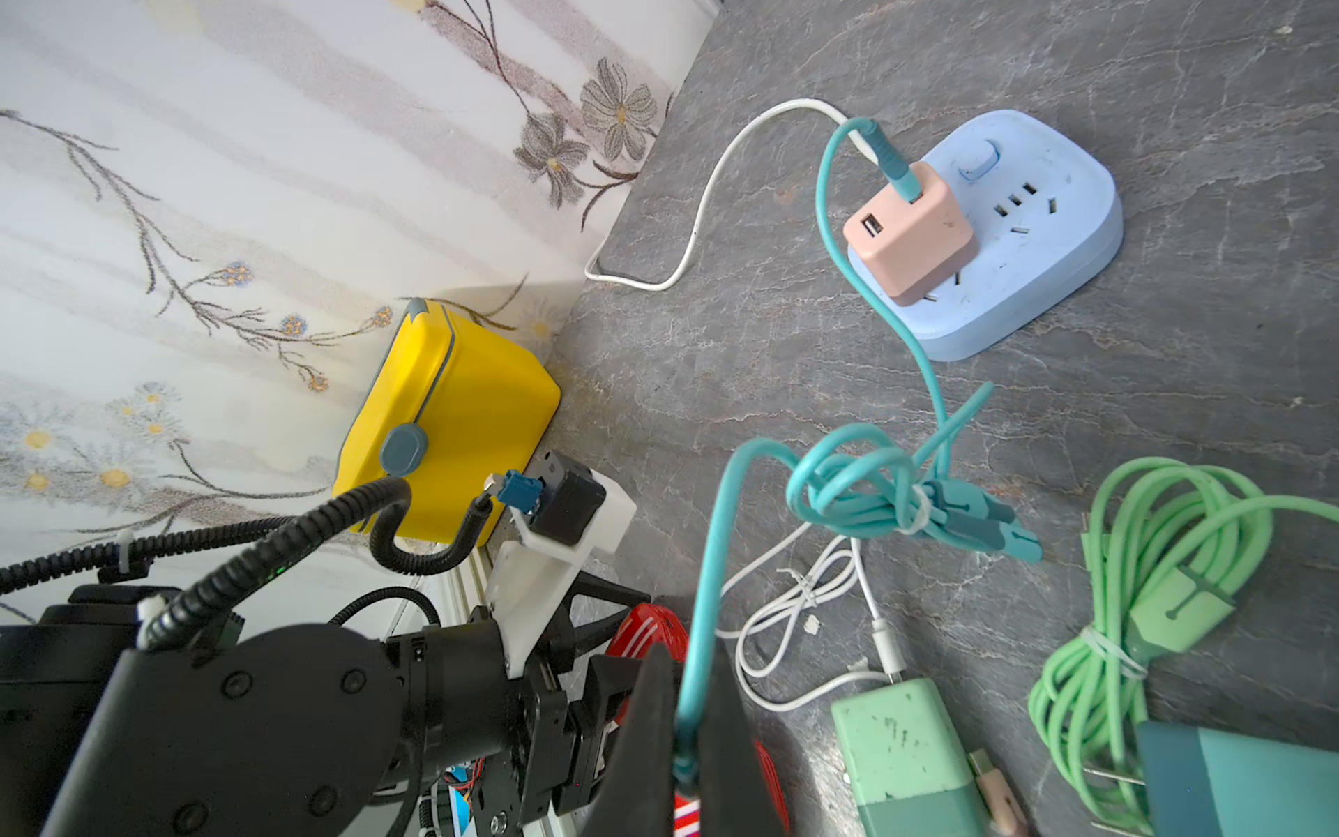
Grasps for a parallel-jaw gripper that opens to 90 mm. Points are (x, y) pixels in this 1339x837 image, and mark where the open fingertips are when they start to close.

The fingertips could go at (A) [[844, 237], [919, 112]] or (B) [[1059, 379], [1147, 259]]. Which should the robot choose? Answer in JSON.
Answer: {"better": "A", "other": "slips"}

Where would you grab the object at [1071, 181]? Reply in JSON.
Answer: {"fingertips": [[849, 205], [935, 139]]}

